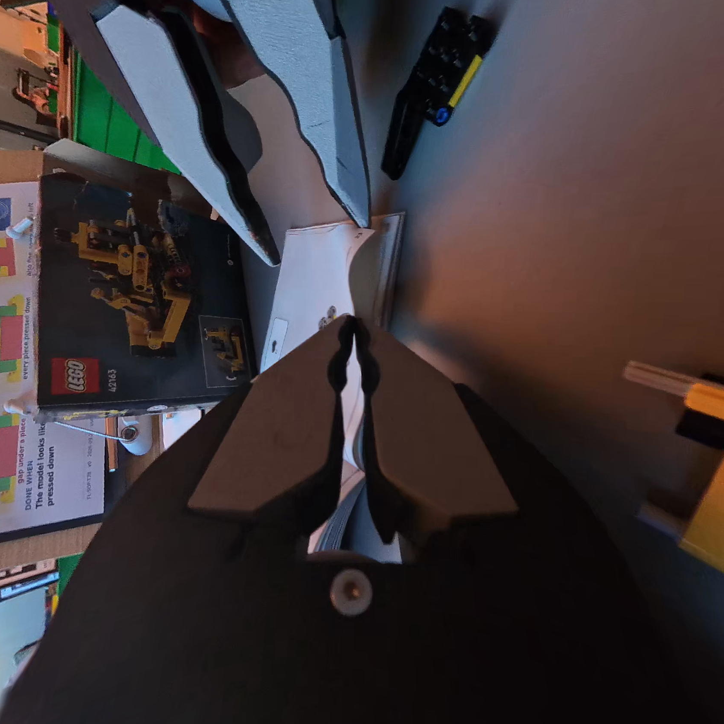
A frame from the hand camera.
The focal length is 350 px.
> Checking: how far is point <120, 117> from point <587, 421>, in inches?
18.1in.
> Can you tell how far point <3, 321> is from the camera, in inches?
10.4in.
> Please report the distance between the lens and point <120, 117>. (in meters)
0.331m.
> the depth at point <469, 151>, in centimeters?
12.5cm.
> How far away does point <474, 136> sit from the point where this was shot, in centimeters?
12.3cm.
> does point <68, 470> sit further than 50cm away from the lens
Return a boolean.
False
